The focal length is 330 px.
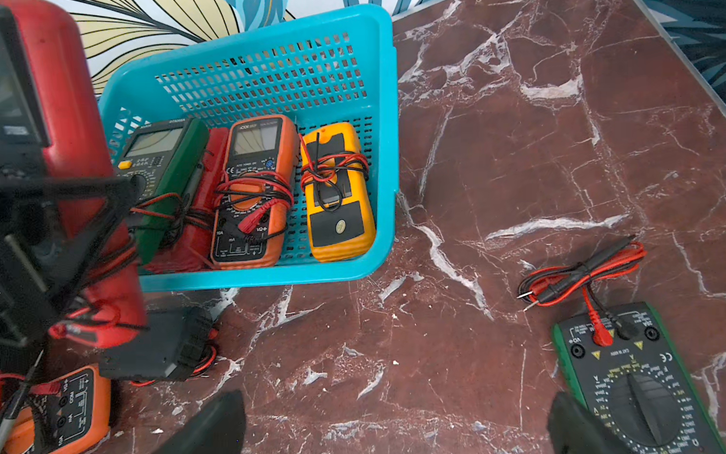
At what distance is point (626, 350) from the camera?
23.6 centimetres

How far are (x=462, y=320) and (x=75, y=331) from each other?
285mm

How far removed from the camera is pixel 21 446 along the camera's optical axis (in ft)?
1.200

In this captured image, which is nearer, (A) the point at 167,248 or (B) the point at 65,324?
(B) the point at 65,324

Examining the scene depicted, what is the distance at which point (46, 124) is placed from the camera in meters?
0.182

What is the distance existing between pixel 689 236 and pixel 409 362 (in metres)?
0.275

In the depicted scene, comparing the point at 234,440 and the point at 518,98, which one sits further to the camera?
the point at 518,98

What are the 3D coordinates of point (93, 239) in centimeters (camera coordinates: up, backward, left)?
(-0.6, -19.0, 14.5)

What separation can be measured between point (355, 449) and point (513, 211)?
0.855 ft

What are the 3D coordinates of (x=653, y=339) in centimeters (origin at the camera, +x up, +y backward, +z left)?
(-8.1, -23.3, -22.4)

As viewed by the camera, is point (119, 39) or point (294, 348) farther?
point (119, 39)

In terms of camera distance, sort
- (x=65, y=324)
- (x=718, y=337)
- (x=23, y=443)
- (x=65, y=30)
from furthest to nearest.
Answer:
(x=23, y=443) → (x=718, y=337) → (x=65, y=324) → (x=65, y=30)

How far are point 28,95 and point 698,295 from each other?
0.470 metres

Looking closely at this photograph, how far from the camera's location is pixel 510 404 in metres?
0.272

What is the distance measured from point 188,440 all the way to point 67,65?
0.197 metres

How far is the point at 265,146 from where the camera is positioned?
1.274ft

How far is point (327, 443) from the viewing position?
0.310m

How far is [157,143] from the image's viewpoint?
385 millimetres

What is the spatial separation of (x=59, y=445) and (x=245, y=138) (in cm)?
34.8

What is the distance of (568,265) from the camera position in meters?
0.291

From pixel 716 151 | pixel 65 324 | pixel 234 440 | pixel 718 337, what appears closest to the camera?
pixel 234 440

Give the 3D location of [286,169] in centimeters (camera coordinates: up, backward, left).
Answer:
(6.2, -38.1, 8.5)

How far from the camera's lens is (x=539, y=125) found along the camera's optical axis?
0.342 meters
